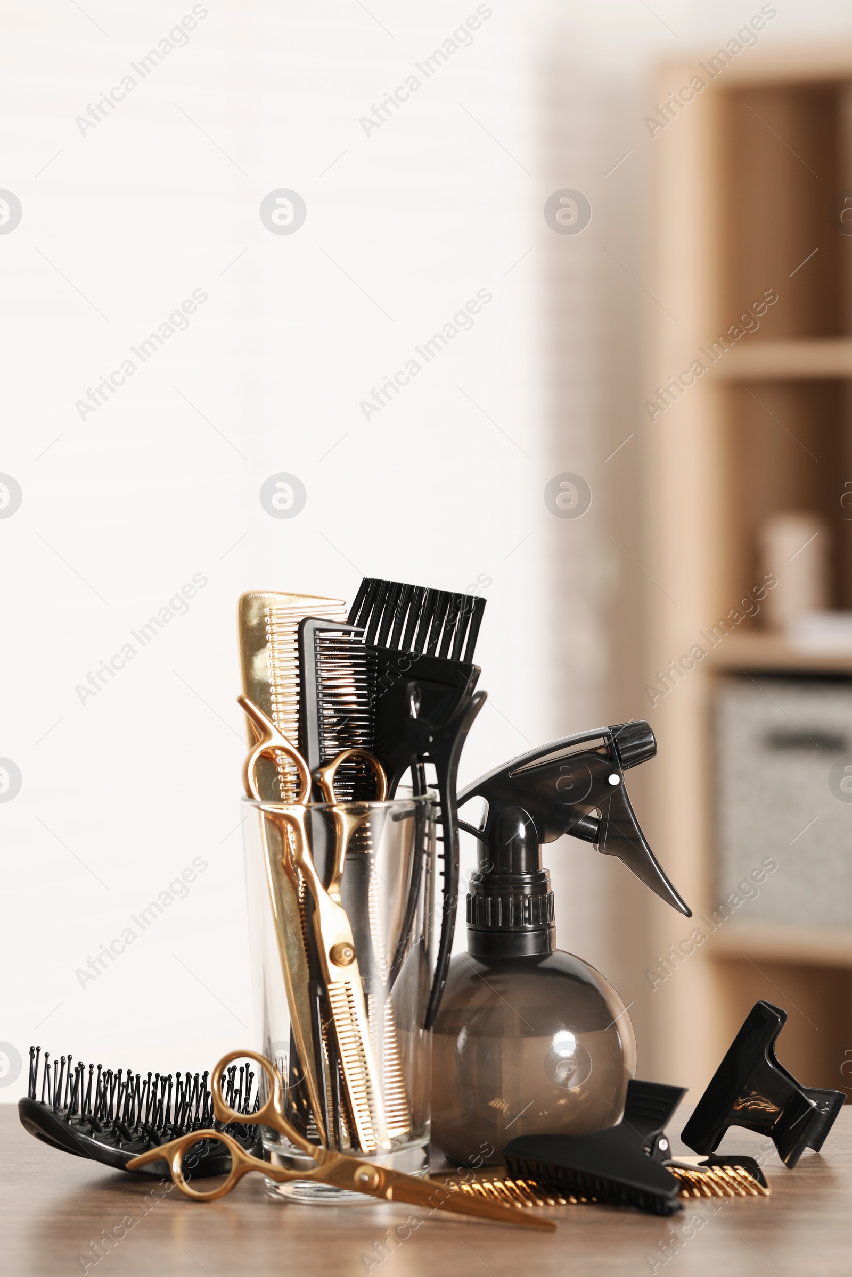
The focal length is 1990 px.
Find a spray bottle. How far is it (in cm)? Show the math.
Location: (516, 967)
Edge pixels: (497, 1159), (581, 733)
Size in the image = sqrt((581 - 497)**2 + (1159 - 733)**2) = 434 px
Actual size ~ 16.2 cm
Depth = focal length * actual size / size in the image = 1990 * 16.2 / 434 = 74.3 cm
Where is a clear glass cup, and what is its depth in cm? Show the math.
Location: (381, 967)
Edge pixels: (346, 806), (350, 1201)
Size in the image = sqrt((350 - 346)**2 + (1201 - 806)**2) = 395 px
Actual size ~ 14.1 cm
Depth = focal length * actual size / size in the image = 1990 * 14.1 / 395 = 71.0 cm
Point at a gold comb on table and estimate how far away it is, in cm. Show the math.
Location: (681, 1172)
Edge pixels: (461, 1191), (768, 1185)
Size in the image = sqrt((768 - 461)**2 + (1191 - 1185)**2) = 307 px
Actual size ~ 11.1 cm
Depth = focal length * actual size / size in the image = 1990 * 11.1 / 307 = 72.0 cm
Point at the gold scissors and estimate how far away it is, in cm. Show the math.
Location: (326, 922)
Edge pixels: (245, 696), (379, 1144)
Size in the image = sqrt((379 - 245)**2 + (1144 - 696)**2) = 468 px
Actual size ~ 16.5 cm
Depth = focal length * actual size / size in the image = 1990 * 16.5 / 468 = 70.2 cm
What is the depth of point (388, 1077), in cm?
70.8
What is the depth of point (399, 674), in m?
0.724
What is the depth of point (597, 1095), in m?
0.739
